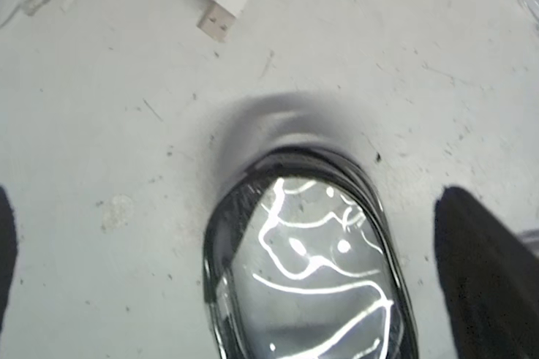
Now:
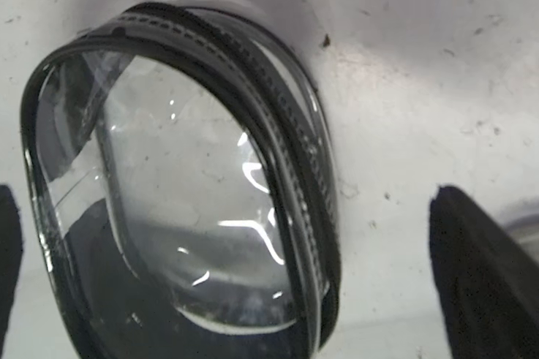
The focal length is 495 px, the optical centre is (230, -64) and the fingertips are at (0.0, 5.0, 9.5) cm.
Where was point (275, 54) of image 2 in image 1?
[353, 170]
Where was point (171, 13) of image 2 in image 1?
[299, 151]
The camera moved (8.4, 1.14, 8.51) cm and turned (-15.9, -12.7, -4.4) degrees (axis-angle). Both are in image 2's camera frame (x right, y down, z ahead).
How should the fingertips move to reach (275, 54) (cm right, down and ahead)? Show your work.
Same point in image 1: (353, 170)
Lens distortion: small
Corrected for the turn = (353, 170) rotated by (15.9, 12.7, 4.4) degrees = (448, 41)
Shift in x = 448 - 275 = 173 px
Pixels from centre = 448 - 230 = 218 px
Depth = (focal length * move right - pixels from centre * move ahead) / shift = (495 * 8.4 - 218 * 8.51) / 173 = (4158 - 1855.18) / 173 = 2302.82 / 173 = 13.3 cm
Right of the camera: about 1.2 cm
Down from the camera: about 3.0 cm
Offset = (right, down, depth) - fingertips = (1.2, 3.0, 13.3) - (0.0, 5.0, 9.5) = (1.2, -2.0, 3.8) cm
Would the fingertips close on that exact spot? no
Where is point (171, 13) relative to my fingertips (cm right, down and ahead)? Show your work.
Same point in image 1: (299, 151)
Lens distortion: small
Corrected for the turn = (299, 151) rotated by (15.9, 12.7, 4.4) degrees = (395, 17)
Shift in x = 395 - 171 = 224 px
Pixels from centre = 395 - 230 = 165 px
Depth = (focal length * move right - pixels from centre * move ahead) / shift = (495 * 8.4 - 165 * 8.51) / 224 = (4158 - 1404.15) / 224 = 2753.85 / 224 = 12.3 cm
Right of the camera = (x - centre x) * depth / focal length = (171 - 230) * 12.3 / 495 = -1.5 cm
Down from the camera = (y - centre y) * depth / focal length = (13 - (-64)) * 12.3 / 495 = 1.9 cm
Offset = (right, down, depth) - fingertips = (-1.5, 1.9, 12.3) - (0.0, 5.0, 9.5) = (-1.5, -3.1, 2.8) cm
Would the fingertips close on that exact spot? no
